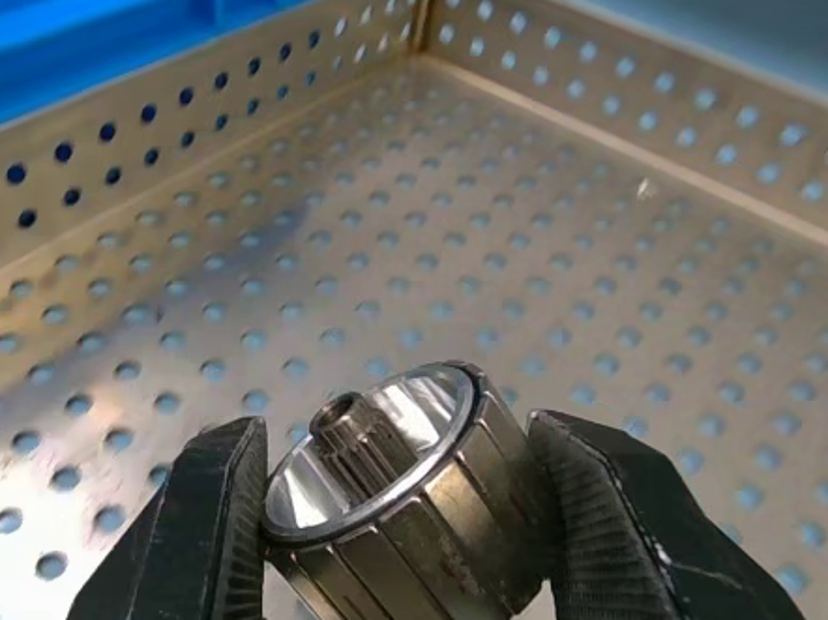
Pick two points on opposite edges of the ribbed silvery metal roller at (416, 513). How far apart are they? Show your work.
True span ~ 3.4 cm
Edges: (297, 591), (525, 443)
Apparent span = sqrt((525 - 297)**2 + (591 - 443)**2) = 272 px
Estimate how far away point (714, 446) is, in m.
0.180
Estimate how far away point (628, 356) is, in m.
0.198
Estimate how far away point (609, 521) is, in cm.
7.6
